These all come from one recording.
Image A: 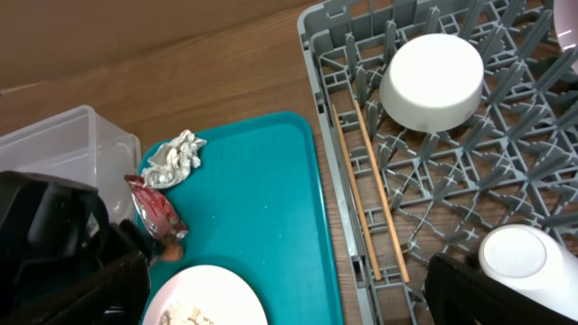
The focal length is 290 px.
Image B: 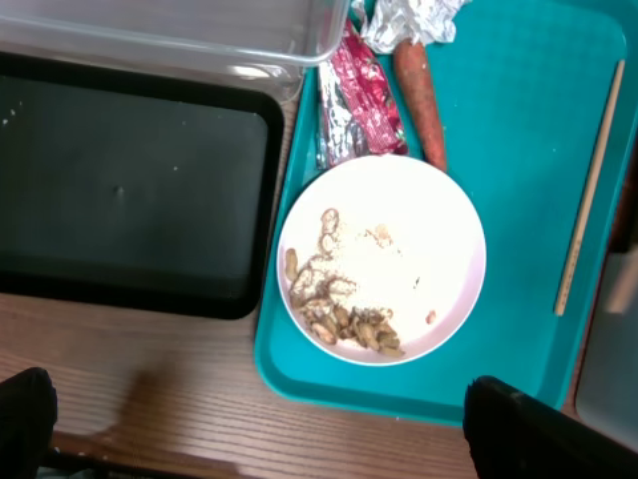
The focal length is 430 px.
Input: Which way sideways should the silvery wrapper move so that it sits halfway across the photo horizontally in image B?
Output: left
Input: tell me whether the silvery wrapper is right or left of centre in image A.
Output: left
